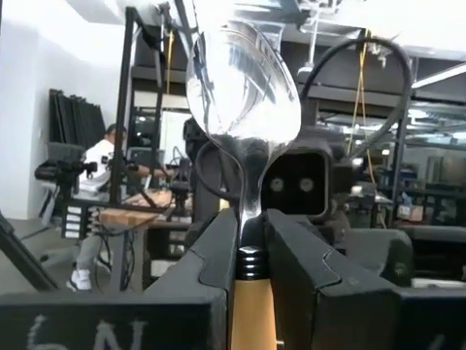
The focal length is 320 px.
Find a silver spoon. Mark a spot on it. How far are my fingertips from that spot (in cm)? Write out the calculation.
Where the fingertips would meet: at (257, 225), depth ≈ 10.9 cm
Silver spoon: at (242, 91), depth ≈ 11.8 cm
Ahead = object depth - fingertip depth = 11.8 - 10.9 = 0.9 cm
Right of the fingertips ≈ -0.5 cm
Down from the fingertips ≈ -4.8 cm
Distance = √(ahead² + right² + down²) = √(0.9² + (-0.5)² + (-4.8)²) = 4.9 cm
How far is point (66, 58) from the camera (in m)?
4.076
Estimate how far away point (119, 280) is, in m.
1.570
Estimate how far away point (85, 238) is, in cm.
160.5
